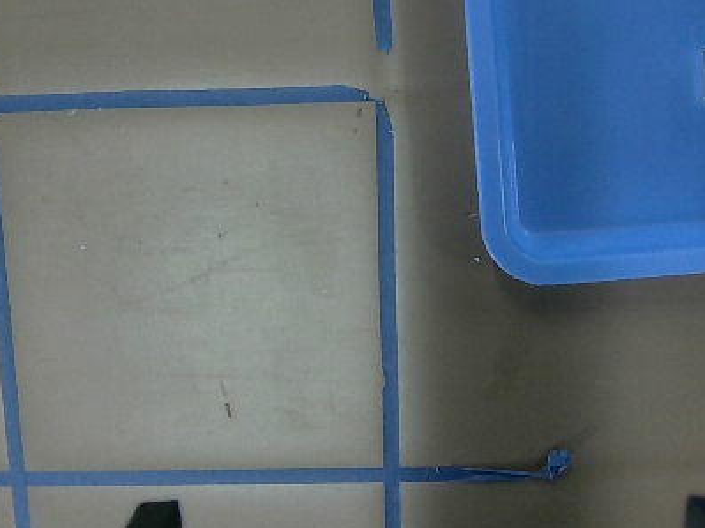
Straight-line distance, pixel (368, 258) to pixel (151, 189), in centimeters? 13.7 centimeters
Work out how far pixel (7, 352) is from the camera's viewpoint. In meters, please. 0.521 meters
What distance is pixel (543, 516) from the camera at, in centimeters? 52.4 centimeters
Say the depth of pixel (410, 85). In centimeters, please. 47.1 centimeters
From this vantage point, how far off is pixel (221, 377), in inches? 20.3 inches
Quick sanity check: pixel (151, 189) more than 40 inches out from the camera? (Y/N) N
